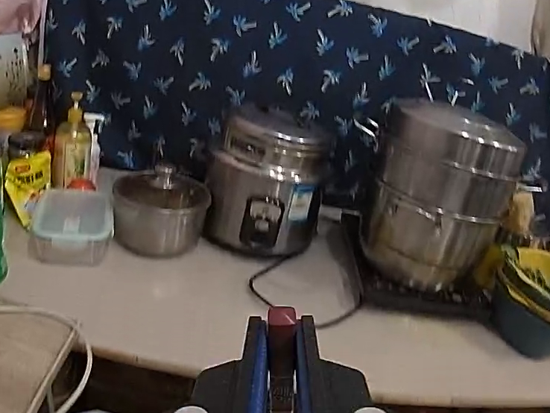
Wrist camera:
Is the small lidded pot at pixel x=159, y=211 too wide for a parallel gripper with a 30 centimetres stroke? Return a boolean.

false

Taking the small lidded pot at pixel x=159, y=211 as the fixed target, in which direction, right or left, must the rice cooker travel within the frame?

left

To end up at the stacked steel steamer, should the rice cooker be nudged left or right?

right

